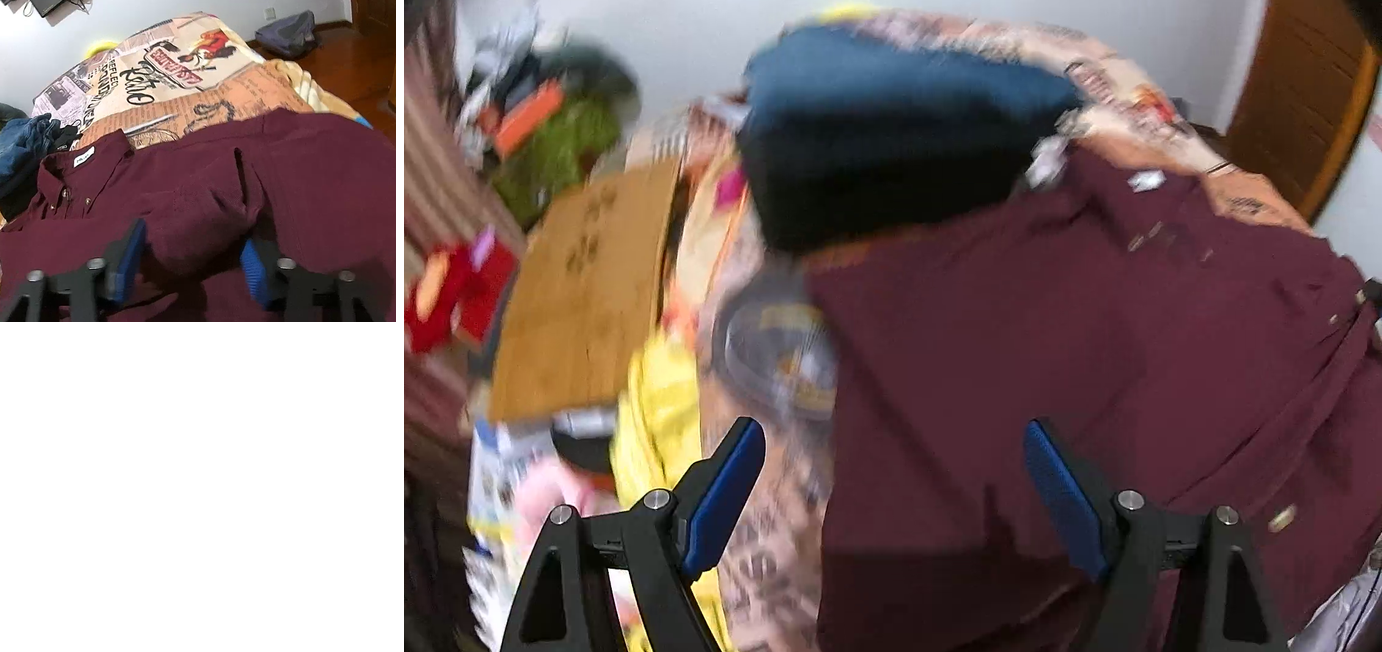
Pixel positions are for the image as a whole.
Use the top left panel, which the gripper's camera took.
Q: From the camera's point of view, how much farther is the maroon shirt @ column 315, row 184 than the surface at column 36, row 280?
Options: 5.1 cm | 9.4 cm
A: 9.4 cm
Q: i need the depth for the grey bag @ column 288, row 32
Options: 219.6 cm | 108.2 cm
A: 108.2 cm
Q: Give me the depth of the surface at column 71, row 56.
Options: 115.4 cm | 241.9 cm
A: 115.4 cm
